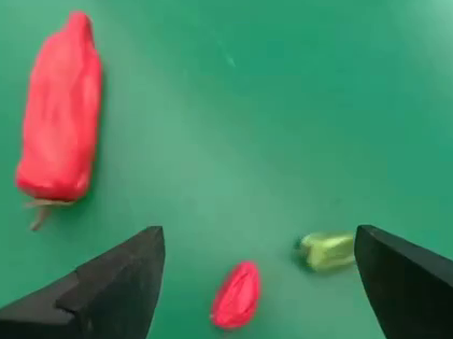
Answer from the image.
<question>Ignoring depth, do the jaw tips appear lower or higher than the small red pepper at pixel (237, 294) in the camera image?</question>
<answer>Higher</answer>
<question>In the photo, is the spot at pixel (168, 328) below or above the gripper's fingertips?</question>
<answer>Below</answer>
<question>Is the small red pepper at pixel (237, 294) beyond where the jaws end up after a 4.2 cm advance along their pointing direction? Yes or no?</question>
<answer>Yes</answer>
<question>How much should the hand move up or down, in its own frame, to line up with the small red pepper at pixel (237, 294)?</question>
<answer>8.1 cm down</answer>
